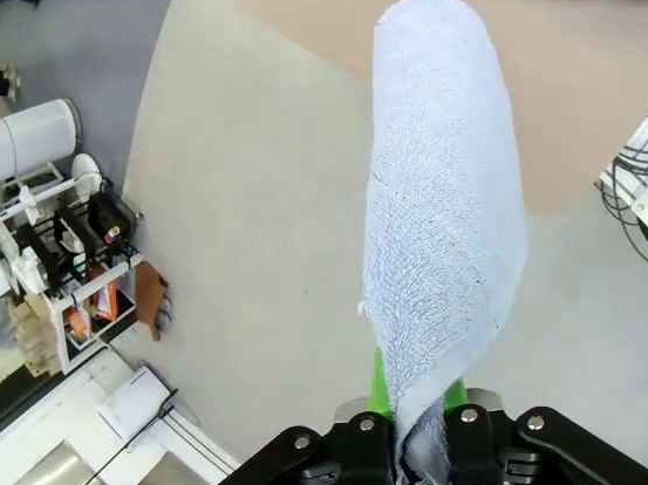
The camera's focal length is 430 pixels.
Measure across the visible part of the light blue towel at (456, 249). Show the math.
Real span ≈ 5.8 cm
Endpoints: (365, 245), (525, 253)
Apparent span = sqrt((525 - 365)^2 + (253 - 245)^2) = 160 px
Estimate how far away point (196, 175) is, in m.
1.920
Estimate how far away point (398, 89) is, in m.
0.169
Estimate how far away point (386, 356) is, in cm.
12.7
